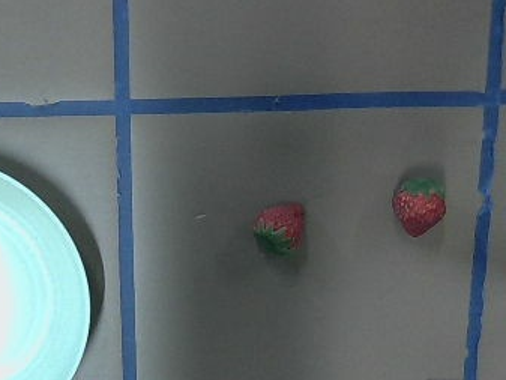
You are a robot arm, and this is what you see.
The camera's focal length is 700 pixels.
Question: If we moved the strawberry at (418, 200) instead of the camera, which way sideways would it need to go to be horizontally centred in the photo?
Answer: left

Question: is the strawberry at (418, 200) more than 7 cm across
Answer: No

